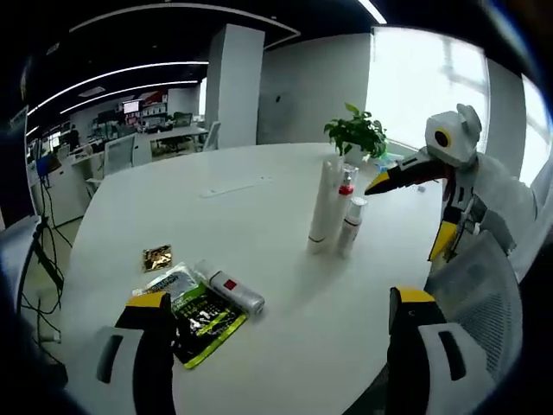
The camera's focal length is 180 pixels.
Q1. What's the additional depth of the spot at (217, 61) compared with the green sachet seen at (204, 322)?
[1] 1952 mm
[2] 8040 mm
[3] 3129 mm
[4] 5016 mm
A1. [1]

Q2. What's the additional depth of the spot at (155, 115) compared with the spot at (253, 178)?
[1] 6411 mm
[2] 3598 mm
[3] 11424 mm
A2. [2]

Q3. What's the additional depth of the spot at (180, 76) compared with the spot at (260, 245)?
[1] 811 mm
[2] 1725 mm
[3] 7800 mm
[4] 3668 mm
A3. [4]

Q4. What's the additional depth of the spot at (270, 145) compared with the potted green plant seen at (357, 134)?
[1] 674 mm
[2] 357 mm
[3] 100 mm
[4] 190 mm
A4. [2]

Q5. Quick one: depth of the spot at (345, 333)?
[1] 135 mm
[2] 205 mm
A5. [2]

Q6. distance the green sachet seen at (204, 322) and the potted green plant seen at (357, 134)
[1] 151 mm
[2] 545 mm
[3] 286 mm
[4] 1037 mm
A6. [4]

